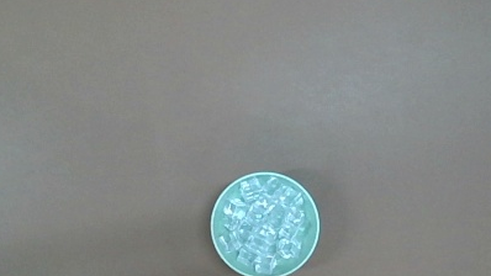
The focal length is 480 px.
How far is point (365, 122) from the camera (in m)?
0.62
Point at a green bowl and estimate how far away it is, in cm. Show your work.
Location: (292, 265)
Opposite edges: (211, 225), (318, 225)
Apparent span = 318 - 211 = 107 px
Physical span ~ 13.3 cm
Depth = focal length * physical span / apparent span = 480 * 13.3 / 107 = 59.7 cm
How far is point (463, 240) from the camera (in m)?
0.64
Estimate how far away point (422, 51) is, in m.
0.61
